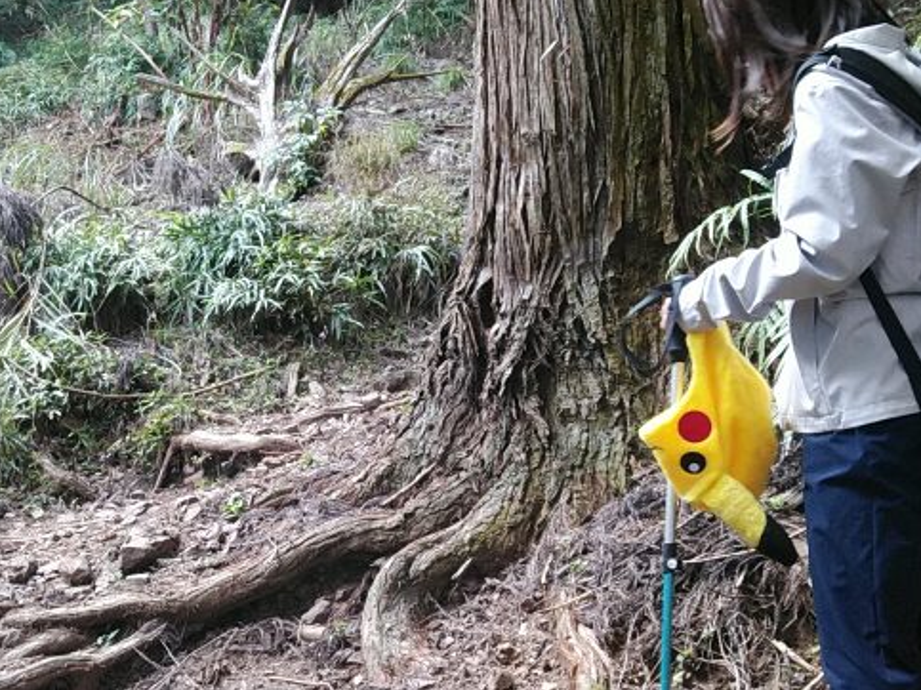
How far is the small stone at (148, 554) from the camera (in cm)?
427.7
